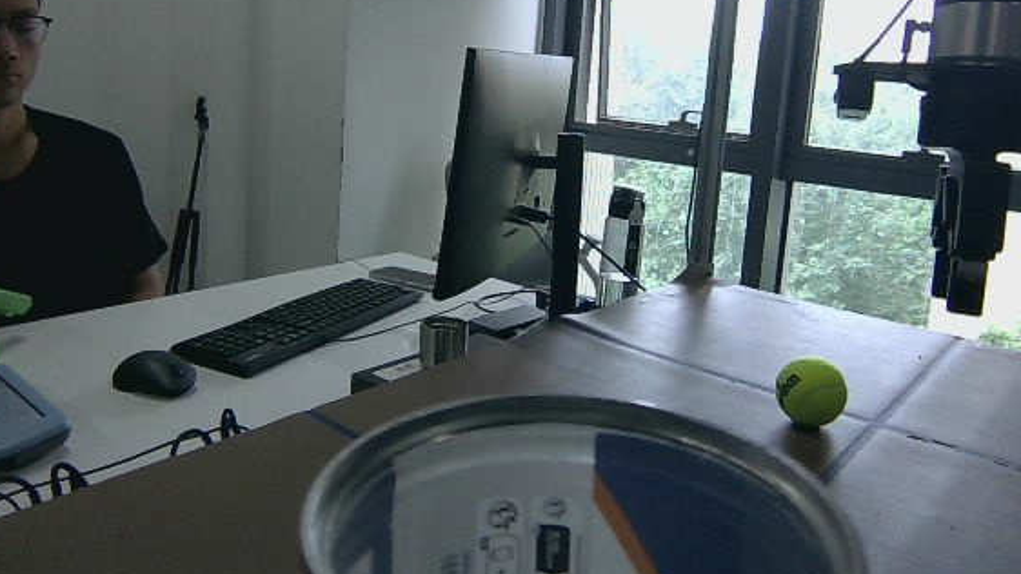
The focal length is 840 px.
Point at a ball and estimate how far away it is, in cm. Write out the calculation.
Pixel: (812, 385)
Opposite edges: (776, 391), (847, 391)
Span in the image = 847 − 776 = 71 px
Physical span ≈ 6.5 cm
Distance = focal length × physical span ÷ span in the image = 840 × 6.5 ÷ 71 = 76.9 cm
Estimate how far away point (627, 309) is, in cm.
119.5
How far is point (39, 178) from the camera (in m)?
1.422
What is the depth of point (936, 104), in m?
0.557
